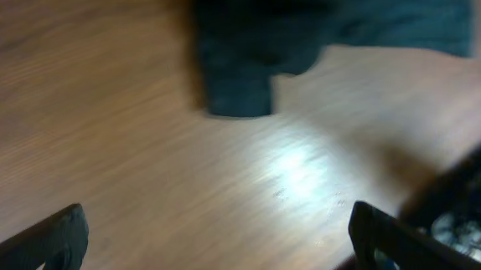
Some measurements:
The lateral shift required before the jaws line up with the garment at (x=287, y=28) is six centimetres right.
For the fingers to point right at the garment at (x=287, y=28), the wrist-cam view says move up.
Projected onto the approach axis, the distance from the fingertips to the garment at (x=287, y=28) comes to eighteen centimetres.
